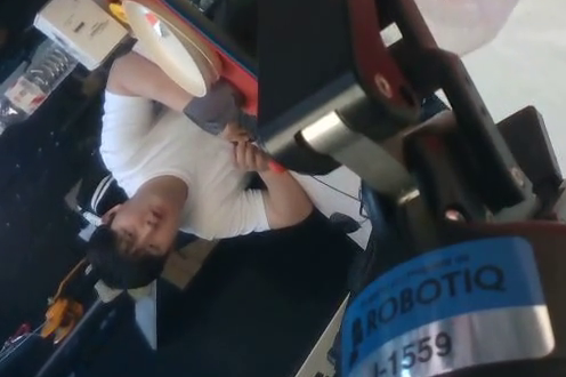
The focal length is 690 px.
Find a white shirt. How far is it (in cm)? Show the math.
Location: (145, 145)
Edges: (102, 124), (267, 223)
Size in pixels = √((267 − 102)² + (223 − 124)²) = 192 px
Physical size ≈ 51.2 cm
Depth = focal length × physical size / size in pixels = 690 × 51.2 / 192 = 184.0 cm
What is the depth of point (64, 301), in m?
2.88
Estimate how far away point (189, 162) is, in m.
1.90
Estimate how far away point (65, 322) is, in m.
2.86
